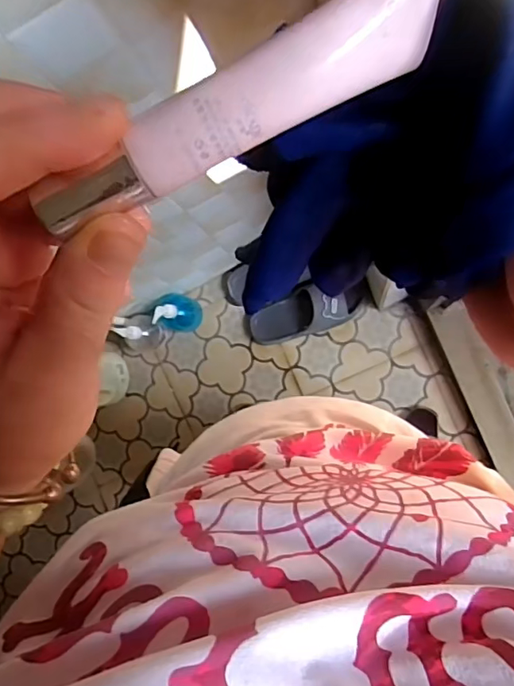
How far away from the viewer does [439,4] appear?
0.440 feet

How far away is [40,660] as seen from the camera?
175 mm

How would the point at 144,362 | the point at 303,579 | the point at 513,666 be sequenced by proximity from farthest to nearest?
the point at 144,362 > the point at 303,579 > the point at 513,666

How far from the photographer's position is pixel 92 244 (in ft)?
0.476

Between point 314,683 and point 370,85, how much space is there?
7.16 inches

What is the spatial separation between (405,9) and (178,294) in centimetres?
110.8

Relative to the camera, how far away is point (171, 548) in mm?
218

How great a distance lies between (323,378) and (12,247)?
109.1 cm

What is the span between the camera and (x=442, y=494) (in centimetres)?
23.8

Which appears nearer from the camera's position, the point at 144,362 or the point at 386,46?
the point at 386,46

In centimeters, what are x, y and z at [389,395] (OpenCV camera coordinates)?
(30.6, 12.6, 119.1)

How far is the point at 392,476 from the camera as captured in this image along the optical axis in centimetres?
25.3

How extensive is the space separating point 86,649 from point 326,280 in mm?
183

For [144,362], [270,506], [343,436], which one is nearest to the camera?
[270,506]

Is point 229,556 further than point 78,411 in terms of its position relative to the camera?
Yes

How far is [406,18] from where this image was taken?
0.440 feet

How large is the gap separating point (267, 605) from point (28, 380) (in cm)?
12.2

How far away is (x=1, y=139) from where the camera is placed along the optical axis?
0.420 feet

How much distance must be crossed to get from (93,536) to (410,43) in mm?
226

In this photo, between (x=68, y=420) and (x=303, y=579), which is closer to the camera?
(x=68, y=420)

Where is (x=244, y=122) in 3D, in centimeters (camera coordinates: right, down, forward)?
(-0.3, -5.2, 13.6)

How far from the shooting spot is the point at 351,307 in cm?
119.5

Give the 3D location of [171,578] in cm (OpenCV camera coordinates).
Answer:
(-3.5, 9.7, 20.5)
